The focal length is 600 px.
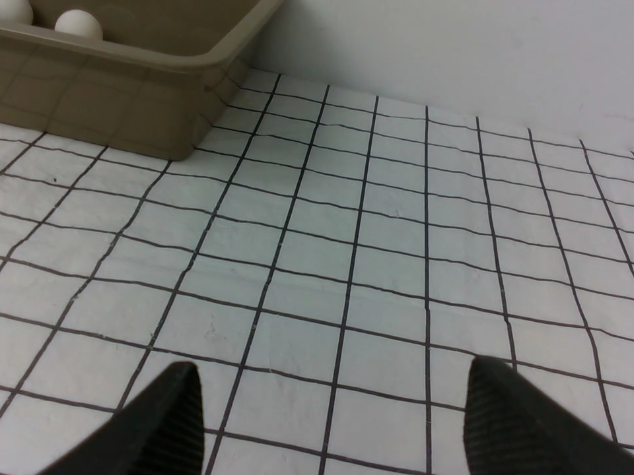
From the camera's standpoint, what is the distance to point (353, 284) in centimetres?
36.7

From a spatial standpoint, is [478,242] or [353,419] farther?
[478,242]

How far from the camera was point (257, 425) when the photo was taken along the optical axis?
0.280m

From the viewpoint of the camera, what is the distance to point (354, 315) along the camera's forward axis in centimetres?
34.6

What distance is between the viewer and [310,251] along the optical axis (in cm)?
38.7

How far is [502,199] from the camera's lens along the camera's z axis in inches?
18.58

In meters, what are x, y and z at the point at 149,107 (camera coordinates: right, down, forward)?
(-0.113, -0.088, 0.408)

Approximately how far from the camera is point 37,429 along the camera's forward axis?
0.263 meters

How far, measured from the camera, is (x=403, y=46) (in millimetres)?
560

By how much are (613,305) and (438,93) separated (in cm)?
27.6

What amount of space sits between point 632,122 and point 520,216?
0.195m

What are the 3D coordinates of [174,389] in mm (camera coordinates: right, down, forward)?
(-24, 25, 100)

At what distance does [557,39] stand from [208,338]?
41.0 cm

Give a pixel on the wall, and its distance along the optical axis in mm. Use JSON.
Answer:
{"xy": [508, 59], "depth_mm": 548}

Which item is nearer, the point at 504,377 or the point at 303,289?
the point at 504,377

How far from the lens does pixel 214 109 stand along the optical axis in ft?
1.570

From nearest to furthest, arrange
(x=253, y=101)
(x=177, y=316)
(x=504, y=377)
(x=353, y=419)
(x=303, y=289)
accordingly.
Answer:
(x=504, y=377), (x=353, y=419), (x=177, y=316), (x=303, y=289), (x=253, y=101)

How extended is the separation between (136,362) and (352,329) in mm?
117
